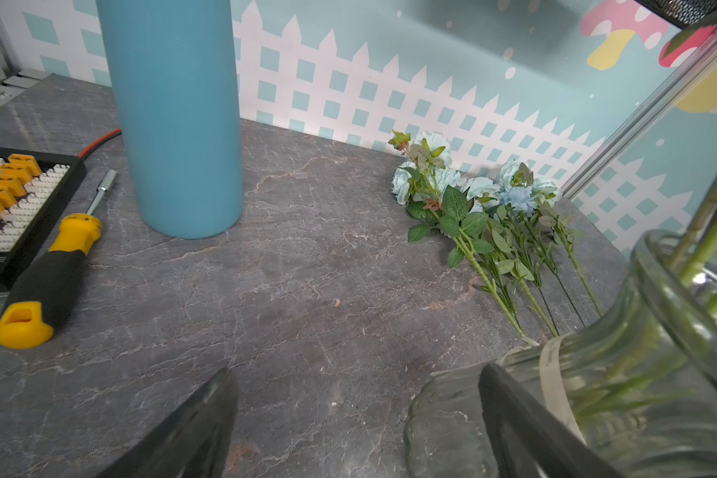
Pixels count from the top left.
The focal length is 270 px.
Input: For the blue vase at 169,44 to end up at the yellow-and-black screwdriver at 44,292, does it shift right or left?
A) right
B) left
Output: B) left
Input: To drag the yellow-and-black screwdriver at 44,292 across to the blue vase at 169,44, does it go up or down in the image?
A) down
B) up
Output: B) up
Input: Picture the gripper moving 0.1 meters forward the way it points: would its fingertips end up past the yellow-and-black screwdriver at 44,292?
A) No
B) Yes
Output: B) Yes
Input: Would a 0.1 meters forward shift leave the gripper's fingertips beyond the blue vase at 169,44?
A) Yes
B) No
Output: B) No
